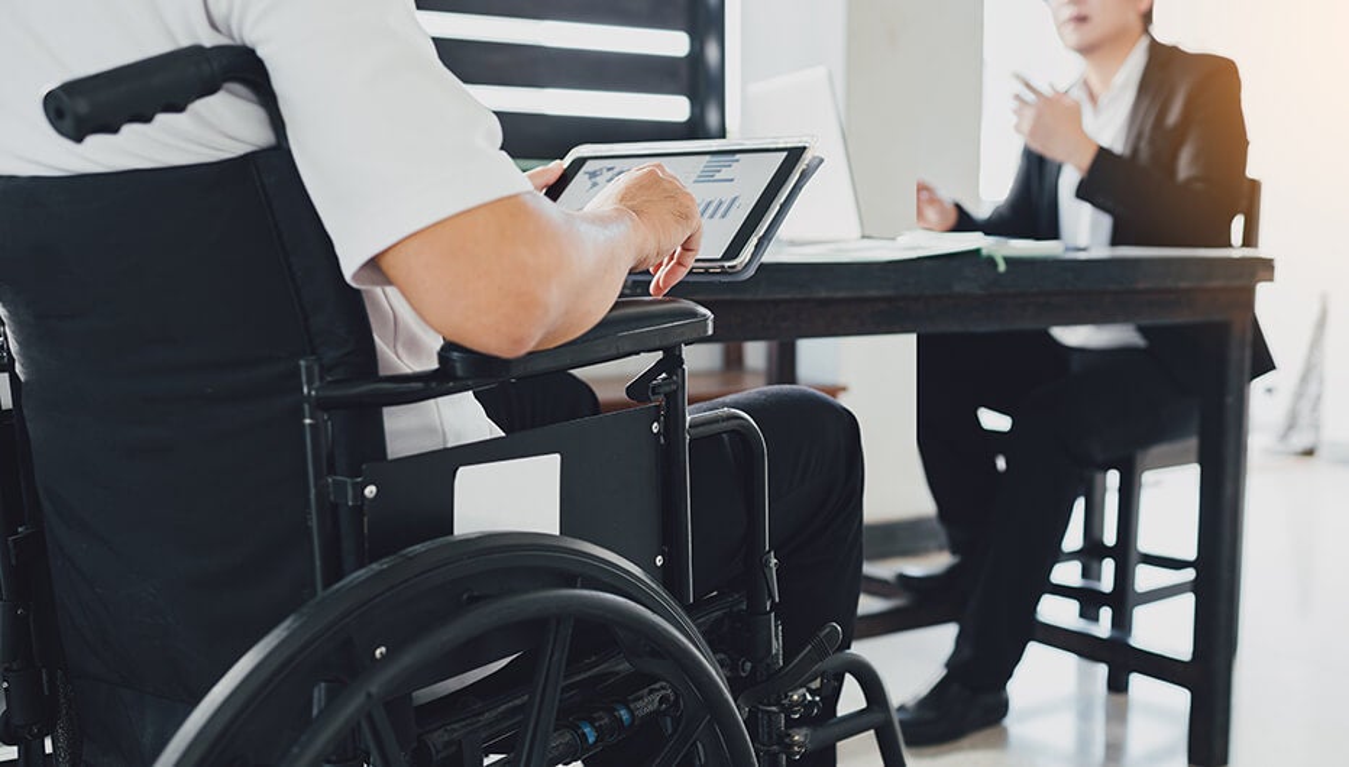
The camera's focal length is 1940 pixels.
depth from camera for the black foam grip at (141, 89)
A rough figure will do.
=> 1.2 meters
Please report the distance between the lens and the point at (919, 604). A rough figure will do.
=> 2.6 meters
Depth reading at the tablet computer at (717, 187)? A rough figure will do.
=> 1.8 meters
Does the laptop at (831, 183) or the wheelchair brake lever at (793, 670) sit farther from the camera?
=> the laptop
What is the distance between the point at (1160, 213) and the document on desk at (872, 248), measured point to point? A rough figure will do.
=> 0.7 meters
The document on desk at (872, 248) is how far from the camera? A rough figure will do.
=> 2.2 meters
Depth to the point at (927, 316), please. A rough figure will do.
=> 2.1 meters
